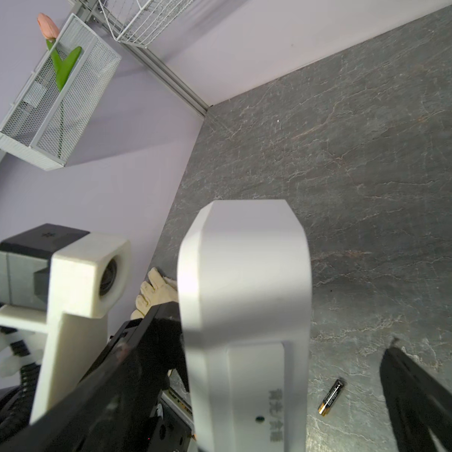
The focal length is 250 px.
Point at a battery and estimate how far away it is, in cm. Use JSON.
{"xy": [330, 396], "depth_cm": 31.4}
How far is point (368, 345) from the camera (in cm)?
31.1
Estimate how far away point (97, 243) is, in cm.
11.6
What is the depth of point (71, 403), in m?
0.07
